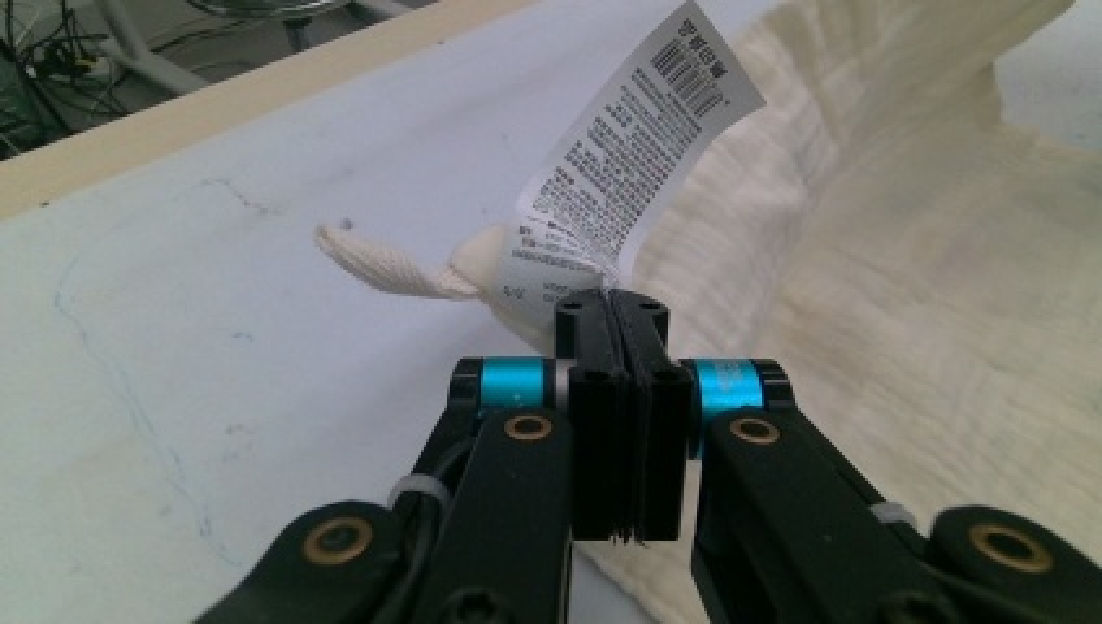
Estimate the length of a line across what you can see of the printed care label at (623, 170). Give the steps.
Actual span: about 8.8 cm
Edges: (512, 314), (724, 40)
Span in the image = sqrt((724 - 512)^2 + (314 - 40)^2) = 346 px
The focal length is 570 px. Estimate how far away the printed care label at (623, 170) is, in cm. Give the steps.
Distance from the camera = focal length * actual span / span in the image = 570 * 8.8 / 346 = 14.5 cm
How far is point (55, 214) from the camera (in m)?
0.222
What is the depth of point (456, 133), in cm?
26.2
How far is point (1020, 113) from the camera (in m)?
0.287
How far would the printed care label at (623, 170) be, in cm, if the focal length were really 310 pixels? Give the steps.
Distance from the camera = focal length * actual span / span in the image = 310 * 8.8 / 346 = 7.9 cm
